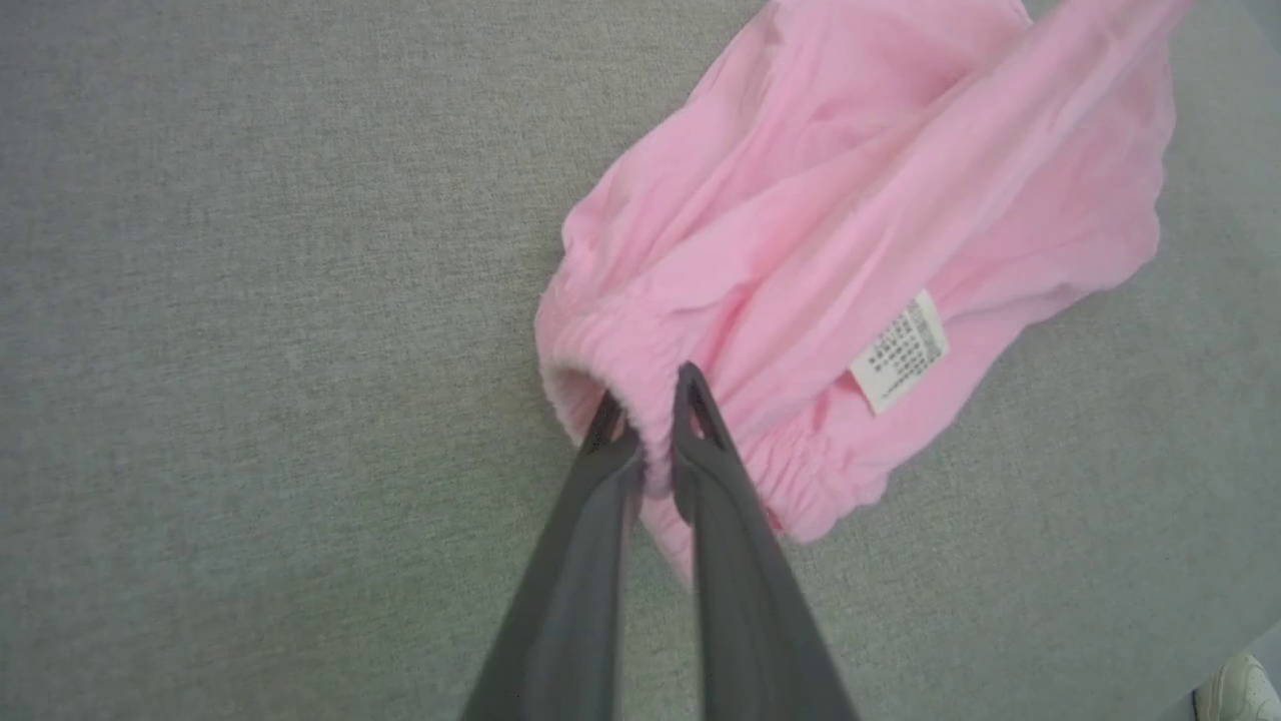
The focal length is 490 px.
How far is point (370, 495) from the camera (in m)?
0.141
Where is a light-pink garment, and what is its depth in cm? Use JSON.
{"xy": [909, 146], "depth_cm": 16.7}
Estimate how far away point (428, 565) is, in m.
0.141
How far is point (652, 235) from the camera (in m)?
0.154
